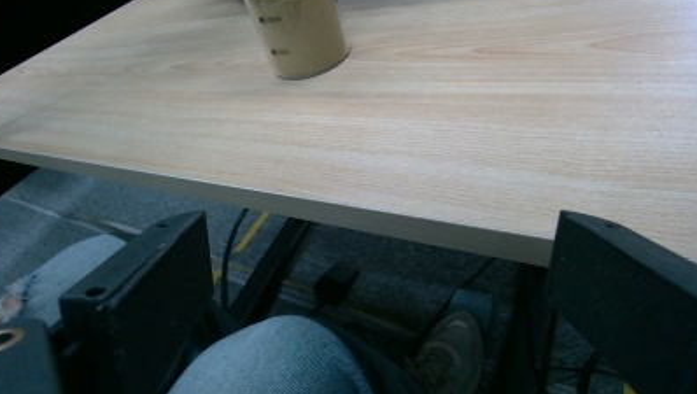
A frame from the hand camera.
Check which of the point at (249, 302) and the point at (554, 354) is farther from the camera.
the point at (249, 302)
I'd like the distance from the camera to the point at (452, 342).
approx. 54.4 centimetres
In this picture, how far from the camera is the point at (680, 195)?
approx. 11.1 centimetres
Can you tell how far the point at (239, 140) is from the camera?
approx. 19.4 centimetres
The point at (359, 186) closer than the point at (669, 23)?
yep
